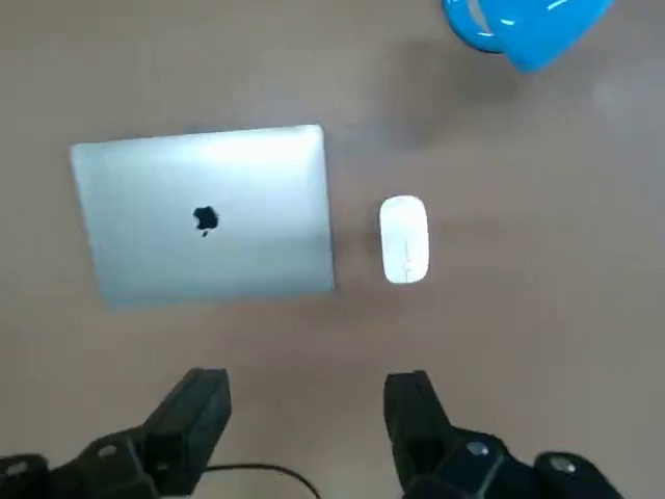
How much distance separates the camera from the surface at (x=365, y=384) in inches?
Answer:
~22.0 inches
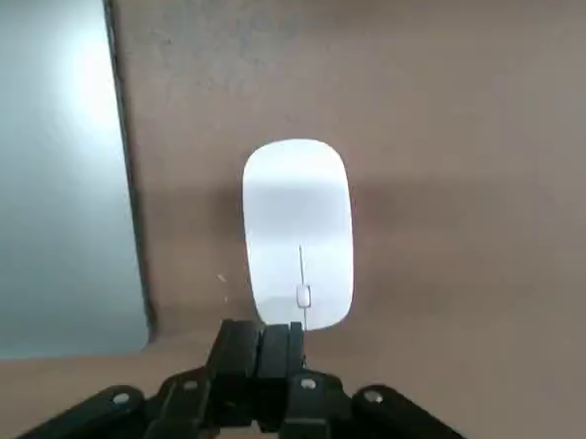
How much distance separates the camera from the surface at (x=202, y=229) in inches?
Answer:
~8.8 inches
